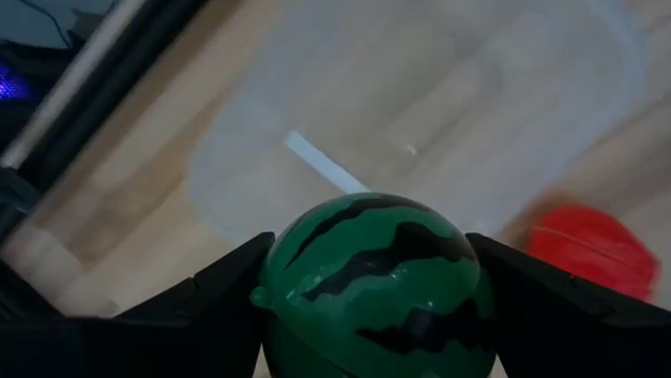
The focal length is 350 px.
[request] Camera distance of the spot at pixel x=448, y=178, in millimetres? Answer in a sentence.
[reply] It's roughly 214 millimeters from the lens.
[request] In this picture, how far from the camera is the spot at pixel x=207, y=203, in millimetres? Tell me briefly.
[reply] Somewhere near 244 millimeters.
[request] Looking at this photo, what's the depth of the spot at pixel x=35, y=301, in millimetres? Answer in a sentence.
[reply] It's roughly 292 millimeters from the lens.
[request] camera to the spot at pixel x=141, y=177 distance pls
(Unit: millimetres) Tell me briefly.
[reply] 244 millimeters or so.
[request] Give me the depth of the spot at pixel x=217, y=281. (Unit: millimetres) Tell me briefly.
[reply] 73 millimeters or so.
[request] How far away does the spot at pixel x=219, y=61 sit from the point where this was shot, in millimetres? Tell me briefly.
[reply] 210 millimeters, roughly.
